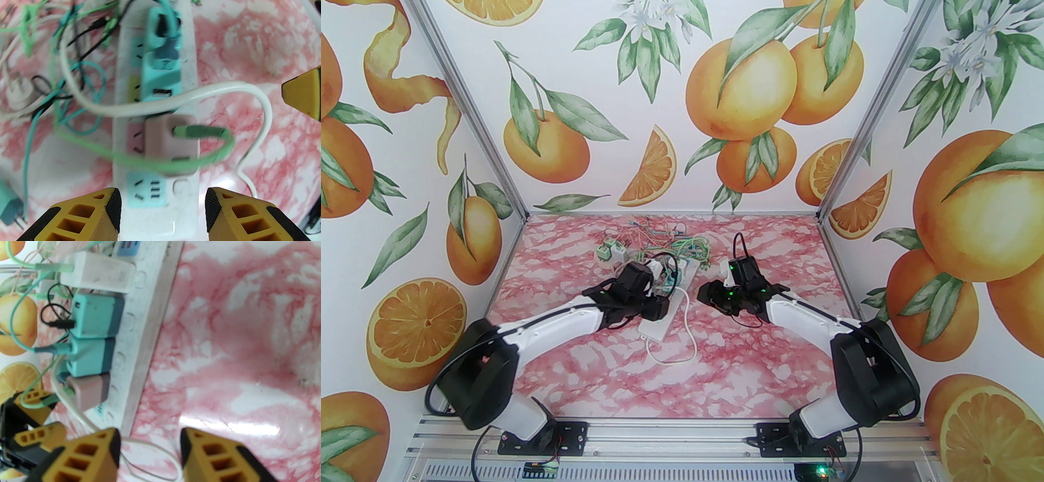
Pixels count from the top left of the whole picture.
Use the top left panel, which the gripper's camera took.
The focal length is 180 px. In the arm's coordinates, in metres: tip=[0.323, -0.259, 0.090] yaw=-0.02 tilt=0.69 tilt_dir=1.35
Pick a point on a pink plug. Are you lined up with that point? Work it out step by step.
Pink plug: at (157, 143)
Going straight down, the gripper lands at: (142, 174)
Gap right in the image ~ 0.006 m
Gap up in the image ~ 0.027 m
Image right, in the arm's axes = (cos(yaw), sin(yaw)) = (cos(-0.02), sin(-0.02)) = (1.000, -0.020)
Image up, in the arm's axes = (-sin(yaw), cos(yaw)) = (0.020, 1.000)
Move = gap right * image right + gap up * image up = 0.006 * (1.000, -0.020) + 0.027 * (0.020, 1.000) = (0.007, 0.027) m
Goal = tip + move = (0.323, -0.259) + (0.007, 0.027) = (0.330, -0.232) m
Length of the move = sqrt(0.007**2 + 0.027**2) = 0.028 m
Lined up (within 0.02 m)? 0.028 >= 0.02, so no
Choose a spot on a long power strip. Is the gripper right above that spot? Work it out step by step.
Long power strip: at (188, 50)
Going straight down, the gripper lands at: (142, 174)
Gap right in the image ~ 0.046 m
Gap up in the image ~ 0.118 m
Image right, in the arm's axes = (cos(yaw), sin(yaw)) = (cos(-0.02), sin(-0.02)) = (1.000, -0.020)
Image up, in the arm's axes = (-sin(yaw), cos(yaw)) = (0.020, 1.000)
Move = gap right * image right + gap up * image up = 0.046 * (1.000, -0.020) + 0.118 * (0.020, 1.000) = (0.048, 0.117) m
Goal = tip + move = (0.323, -0.259) + (0.048, 0.117) = (0.371, -0.142) m
Length of the move = sqrt(0.048**2 + 0.117**2) = 0.126 m
Lined up (within 0.02 m)? 0.126 >= 0.02, so no
